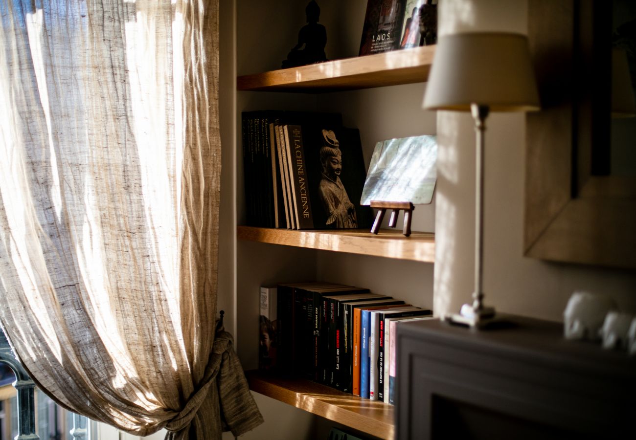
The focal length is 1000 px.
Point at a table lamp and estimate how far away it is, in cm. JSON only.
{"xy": [481, 93], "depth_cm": 192.3}
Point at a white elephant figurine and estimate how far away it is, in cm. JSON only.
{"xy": [585, 315], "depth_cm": 191.7}
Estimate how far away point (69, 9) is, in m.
2.411
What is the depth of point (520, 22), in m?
2.101
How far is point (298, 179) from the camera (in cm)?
264.4
